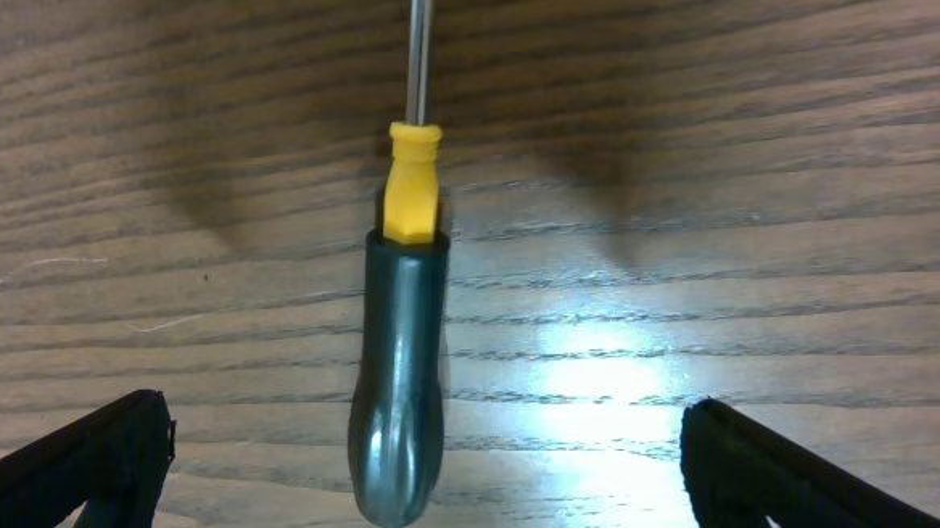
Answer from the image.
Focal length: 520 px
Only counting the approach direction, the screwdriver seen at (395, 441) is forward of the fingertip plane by 1.7 cm.
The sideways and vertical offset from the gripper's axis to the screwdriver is 0.7 cm to the left and 2.3 cm down.
